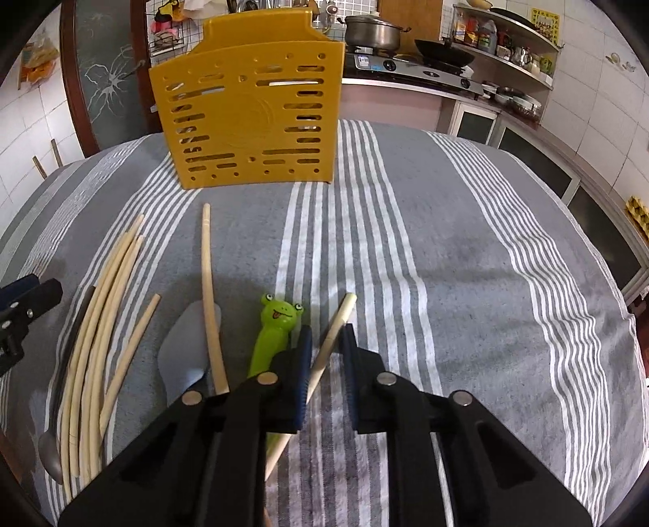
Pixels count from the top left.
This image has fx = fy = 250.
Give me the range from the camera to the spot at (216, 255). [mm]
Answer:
157 mm
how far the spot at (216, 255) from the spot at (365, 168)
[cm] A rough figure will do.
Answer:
16 cm
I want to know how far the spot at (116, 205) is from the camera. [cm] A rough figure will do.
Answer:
19 cm
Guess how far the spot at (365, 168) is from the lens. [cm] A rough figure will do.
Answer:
24 cm
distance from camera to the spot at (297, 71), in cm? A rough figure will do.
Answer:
14 cm
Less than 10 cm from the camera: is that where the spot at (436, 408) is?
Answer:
yes
